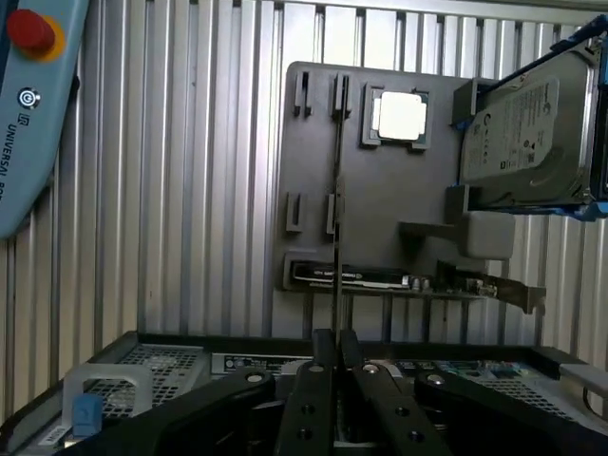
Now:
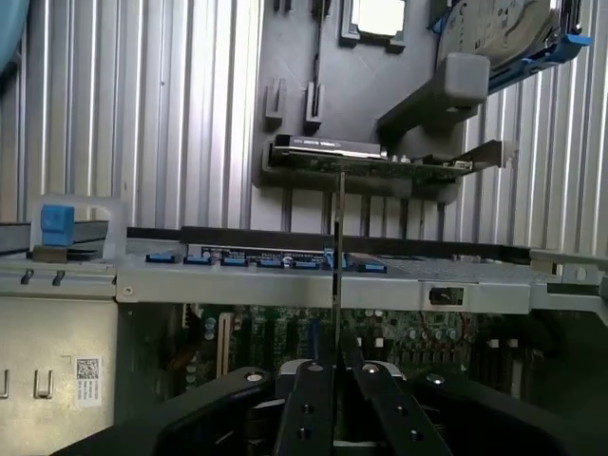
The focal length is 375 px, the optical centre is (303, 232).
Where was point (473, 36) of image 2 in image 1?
[498, 154]
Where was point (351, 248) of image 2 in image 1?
[372, 355]
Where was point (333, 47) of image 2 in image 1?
[354, 148]
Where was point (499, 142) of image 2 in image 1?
[525, 287]
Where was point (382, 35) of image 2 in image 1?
[404, 140]
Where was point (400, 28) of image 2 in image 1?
[422, 132]
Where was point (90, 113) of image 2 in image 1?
[117, 225]
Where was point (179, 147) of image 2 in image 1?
[201, 255]
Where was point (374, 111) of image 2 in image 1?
[396, 213]
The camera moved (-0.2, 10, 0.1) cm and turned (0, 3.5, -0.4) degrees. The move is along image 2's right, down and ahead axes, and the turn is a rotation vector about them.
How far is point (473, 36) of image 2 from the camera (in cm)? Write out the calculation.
In image 1: (498, 154)
Lens distortion: small
Without the rotation = (498, 154) rotated by (0, -3.5, 0.4) degrees = (470, 158)
Parallax in y = 158 − 36 = 122 px
Pixels from centre = 158 − 232 = -74 px
Depth = (focal length × move down − pixels from centre × move ahead) / parallax = (375 × 10 − (-74) × 0.1) / 122 = (3750 − (-7.4)) / 122 = 3757.4 / 122 = 30.8 cm
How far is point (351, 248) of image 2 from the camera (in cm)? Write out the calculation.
In image 1: (372, 355)
Lens distortion: small
Without the rotation = (372, 355) rotated by (0, -3.5, 0.4) degrees = (348, 354)
Parallax in y = 354 − 248 = 106 px
Pixels from centre = 354 − 232 = 122 px
Depth = (focal length × move down − pixels from centre × move ahead) / parallax = (375 × 10 − 122 × 0.1) / 106 = (3750 − 12.2) / 106 = 3737.8 / 106 = 35.3 cm
